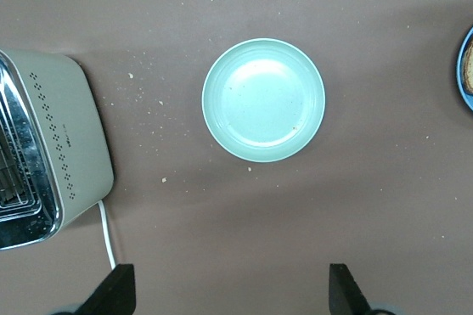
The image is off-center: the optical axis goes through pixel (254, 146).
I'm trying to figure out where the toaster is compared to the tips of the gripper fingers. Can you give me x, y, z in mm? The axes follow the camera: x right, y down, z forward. (-240, -31, 228)
